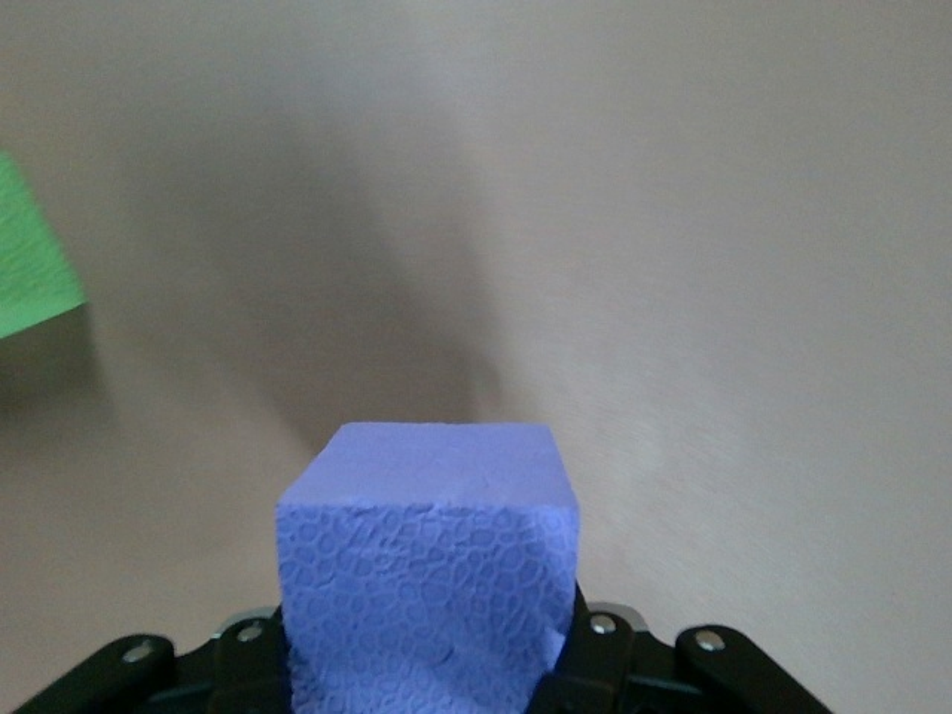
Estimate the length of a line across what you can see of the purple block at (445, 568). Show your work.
True size ≈ 5.7 cm
Edge pixels: (280, 568), (574, 568)
Apparent size = 574 − 280 = 294 px
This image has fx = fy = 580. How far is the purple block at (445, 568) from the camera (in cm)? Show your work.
Depth = focal length × true size / apparent size = 580 × 5.7 / 294 = 11.2 cm
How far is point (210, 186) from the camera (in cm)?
21.6
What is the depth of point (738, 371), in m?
0.222
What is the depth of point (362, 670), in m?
0.112
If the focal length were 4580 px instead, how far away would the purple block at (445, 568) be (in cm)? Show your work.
Depth = focal length × true size / apparent size = 4580 × 5.7 / 294 = 88.8 cm
